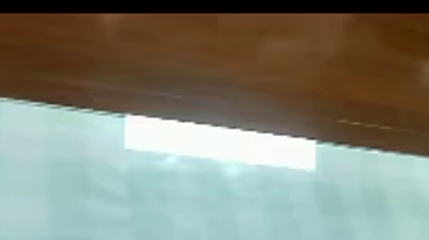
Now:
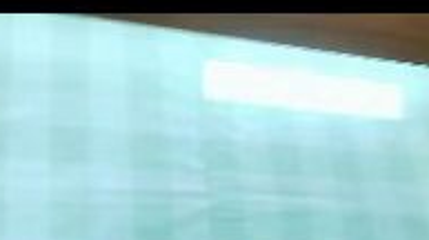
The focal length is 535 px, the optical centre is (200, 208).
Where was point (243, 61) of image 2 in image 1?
[179, 148]
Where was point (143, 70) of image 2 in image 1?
[65, 161]
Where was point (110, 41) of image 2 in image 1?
[26, 128]
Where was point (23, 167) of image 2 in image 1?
out of view
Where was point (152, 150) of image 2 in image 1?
out of view
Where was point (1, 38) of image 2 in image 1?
out of view
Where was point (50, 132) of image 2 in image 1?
out of view
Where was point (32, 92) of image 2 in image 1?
out of view
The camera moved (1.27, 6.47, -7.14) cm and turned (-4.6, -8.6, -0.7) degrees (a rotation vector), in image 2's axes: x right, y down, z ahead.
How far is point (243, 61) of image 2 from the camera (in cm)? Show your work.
Same point in image 1: (179, 148)
Lens distortion: small
Without the rotation = (179, 148) rotated by (4.6, 8.6, 0.7) degrees = (261, 104)
Parallax in y = 104 − 61 = 43 px
Pixels from centre = 104 − 208 = -104 px
Depth = (focal length × move down − pixels from centre × move ahead) / parallax = (535 × 6.47 − (-104) × (-7.14)) / 43 = (3461.45 − 742.56) / 43 = 2718.89 / 43 = 63.2 cm
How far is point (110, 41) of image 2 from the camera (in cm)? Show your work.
Same point in image 1: (26, 128)
Lens distortion: small
Without the rotation = (26, 128) rotated by (4.6, 8.6, 0.7) degrees = (111, 86)
Parallax in y = 86 − 41 = 45 px
Pixels from centre = 86 − 208 = -122 px
Depth = (focal length × move down − pixels from centre × move ahead) / parallax = (535 × 6.47 − (-122) × (-7.14)) / 45 = (3461.45 − 871.08) / 45 = 2590.37 / 45 = 57.6 cm
